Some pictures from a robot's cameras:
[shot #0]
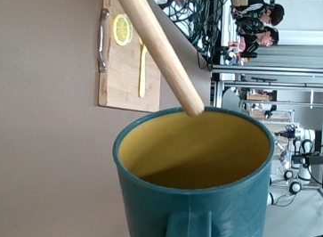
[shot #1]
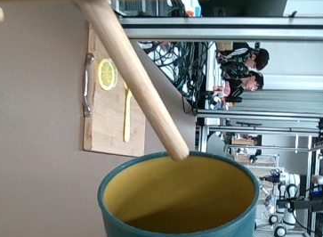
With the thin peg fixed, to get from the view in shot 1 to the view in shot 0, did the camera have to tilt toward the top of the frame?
No.
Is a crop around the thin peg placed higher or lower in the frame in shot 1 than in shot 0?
Lower.
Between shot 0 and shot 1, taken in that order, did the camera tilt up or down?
Up.
